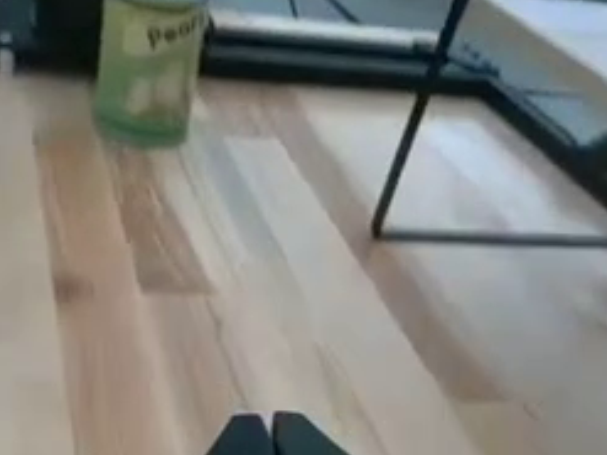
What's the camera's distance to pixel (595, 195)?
roughly 636 mm
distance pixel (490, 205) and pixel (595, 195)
roughly 102 mm
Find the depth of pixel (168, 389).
roughly 340 mm
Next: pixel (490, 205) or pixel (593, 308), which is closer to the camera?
pixel (593, 308)
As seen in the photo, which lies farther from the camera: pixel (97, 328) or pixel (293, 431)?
pixel (97, 328)
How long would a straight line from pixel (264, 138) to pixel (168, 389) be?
roughly 287 mm
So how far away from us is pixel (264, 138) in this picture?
roughly 592 mm
